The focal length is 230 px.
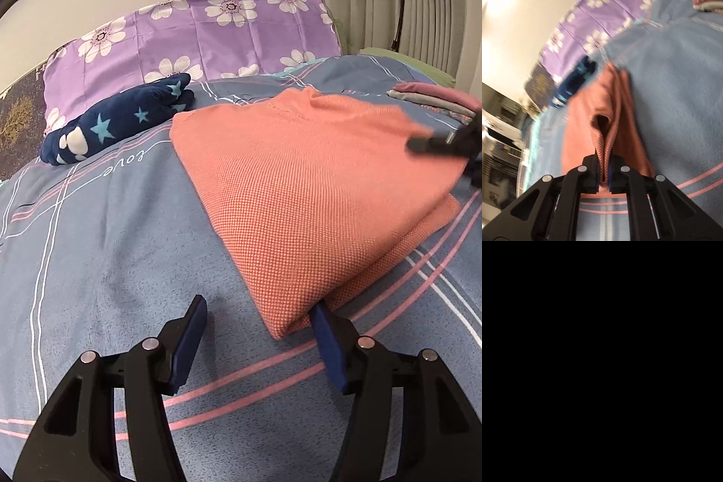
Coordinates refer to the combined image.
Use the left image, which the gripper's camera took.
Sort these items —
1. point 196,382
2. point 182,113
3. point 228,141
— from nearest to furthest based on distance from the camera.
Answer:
point 196,382
point 228,141
point 182,113

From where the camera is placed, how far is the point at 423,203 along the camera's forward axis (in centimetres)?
11.6

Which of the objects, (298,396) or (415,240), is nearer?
(298,396)

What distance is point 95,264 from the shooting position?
0.530 ft

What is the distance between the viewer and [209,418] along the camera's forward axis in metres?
0.090

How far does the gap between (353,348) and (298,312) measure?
0.112 ft

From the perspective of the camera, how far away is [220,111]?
0.234 m

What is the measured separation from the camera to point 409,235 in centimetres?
12.2

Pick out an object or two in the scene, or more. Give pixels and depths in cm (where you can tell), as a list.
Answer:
- navy star-patterned garment (121, 118): 31.3 cm
- coral knit garment (299, 178): 13.4 cm
- blue striped bedspread (95, 260): 16.5 cm
- purple flowered pillow (225, 41)

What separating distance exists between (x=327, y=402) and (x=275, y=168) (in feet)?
0.465

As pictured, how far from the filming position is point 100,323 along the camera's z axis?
0.129m

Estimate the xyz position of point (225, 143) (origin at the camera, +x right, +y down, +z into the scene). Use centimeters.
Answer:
(-1.5, -8.3, 18.2)

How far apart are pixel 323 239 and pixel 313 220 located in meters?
0.013

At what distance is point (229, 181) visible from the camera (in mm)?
148

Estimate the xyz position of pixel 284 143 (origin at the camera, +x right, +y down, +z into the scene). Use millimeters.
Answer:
(32, -76, 165)

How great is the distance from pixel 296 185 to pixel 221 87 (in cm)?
55.5

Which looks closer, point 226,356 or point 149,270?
point 226,356

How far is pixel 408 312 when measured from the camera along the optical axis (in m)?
0.106
